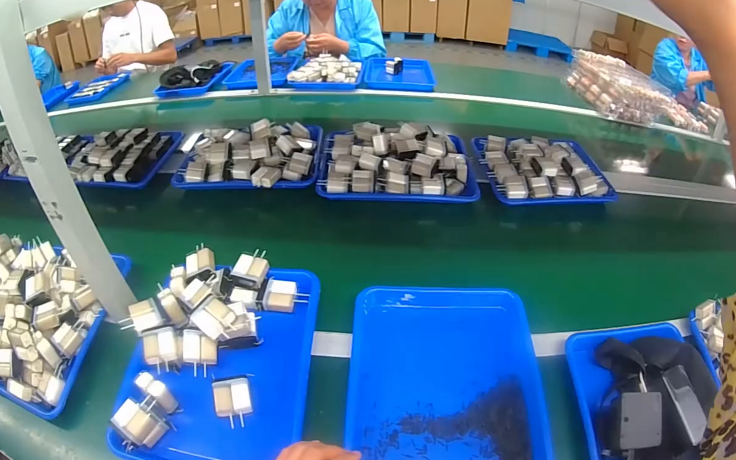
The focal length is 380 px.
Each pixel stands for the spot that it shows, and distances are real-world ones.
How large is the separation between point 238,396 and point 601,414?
471 mm

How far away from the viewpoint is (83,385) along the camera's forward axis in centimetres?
41.2

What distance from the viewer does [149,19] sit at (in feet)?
5.445

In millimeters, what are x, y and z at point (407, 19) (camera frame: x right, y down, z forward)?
(618, -3178, 5106)

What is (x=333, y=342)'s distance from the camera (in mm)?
500

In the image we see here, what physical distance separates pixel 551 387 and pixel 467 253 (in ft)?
1.219

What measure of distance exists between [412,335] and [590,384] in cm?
26.8

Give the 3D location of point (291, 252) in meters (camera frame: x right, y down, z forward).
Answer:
(-0.168, 0.049, 0.820)

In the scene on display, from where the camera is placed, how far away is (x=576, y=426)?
15.60 inches

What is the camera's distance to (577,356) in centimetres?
45.9

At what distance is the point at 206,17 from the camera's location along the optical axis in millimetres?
4927

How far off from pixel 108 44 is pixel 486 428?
2.604 meters

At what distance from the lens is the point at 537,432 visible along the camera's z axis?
1.269 ft

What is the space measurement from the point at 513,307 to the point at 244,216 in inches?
22.60

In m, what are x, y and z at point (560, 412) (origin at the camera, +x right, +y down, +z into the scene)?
(0.272, 0.259, 0.439)

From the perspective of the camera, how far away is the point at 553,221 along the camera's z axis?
30.24 inches

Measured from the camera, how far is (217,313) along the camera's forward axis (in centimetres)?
44.8

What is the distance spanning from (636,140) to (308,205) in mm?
1409
